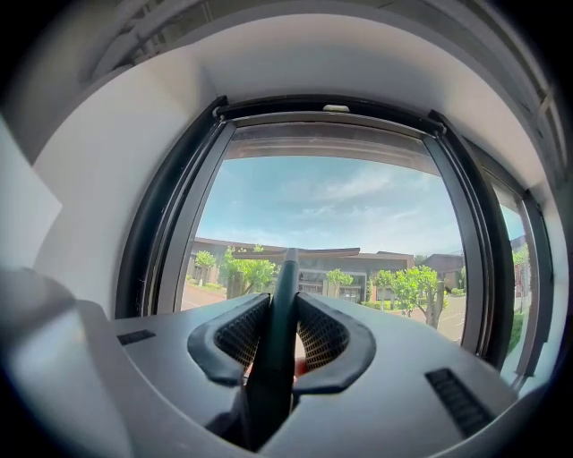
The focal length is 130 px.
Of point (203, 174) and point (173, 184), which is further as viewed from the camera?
point (203, 174)

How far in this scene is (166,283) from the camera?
237mm

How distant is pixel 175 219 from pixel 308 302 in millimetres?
338

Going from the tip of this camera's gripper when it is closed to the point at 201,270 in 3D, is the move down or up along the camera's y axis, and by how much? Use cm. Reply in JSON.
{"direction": "down", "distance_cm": 5.7}

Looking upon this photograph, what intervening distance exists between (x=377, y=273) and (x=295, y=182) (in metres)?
0.299

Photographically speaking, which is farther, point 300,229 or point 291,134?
point 291,134

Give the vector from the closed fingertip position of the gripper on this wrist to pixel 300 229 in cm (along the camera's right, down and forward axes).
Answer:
(4.4, -4.7, 19.9)

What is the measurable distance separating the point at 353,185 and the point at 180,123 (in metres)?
0.543

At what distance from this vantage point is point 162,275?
23.0 centimetres

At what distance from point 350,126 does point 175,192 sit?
59.8 cm

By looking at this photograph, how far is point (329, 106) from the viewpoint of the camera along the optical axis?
0.312 metres

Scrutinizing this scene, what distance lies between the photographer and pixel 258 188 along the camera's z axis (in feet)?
1.176

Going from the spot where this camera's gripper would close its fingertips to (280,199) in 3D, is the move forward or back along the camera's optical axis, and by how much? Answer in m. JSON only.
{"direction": "forward", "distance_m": 0.232}

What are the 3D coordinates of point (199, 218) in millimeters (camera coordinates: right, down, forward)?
(-238, -23, 344)

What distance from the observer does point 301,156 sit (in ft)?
1.246

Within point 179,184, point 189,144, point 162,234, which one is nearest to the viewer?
point 162,234

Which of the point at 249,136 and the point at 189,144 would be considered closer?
the point at 189,144

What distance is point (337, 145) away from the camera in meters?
0.379

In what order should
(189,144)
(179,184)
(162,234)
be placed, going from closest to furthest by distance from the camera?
1. (162,234)
2. (179,184)
3. (189,144)

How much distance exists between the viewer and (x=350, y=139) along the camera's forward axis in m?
0.383

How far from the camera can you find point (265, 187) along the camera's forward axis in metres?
0.356

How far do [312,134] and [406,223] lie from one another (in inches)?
15.71

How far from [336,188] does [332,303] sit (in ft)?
1.007

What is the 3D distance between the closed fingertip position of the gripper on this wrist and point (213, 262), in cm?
26.0

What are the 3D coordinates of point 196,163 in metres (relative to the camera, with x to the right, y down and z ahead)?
(-0.240, -0.175, 0.314)

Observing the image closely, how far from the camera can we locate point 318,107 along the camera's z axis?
0.322m

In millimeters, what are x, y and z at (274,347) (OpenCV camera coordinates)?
(-6, 76, 68)
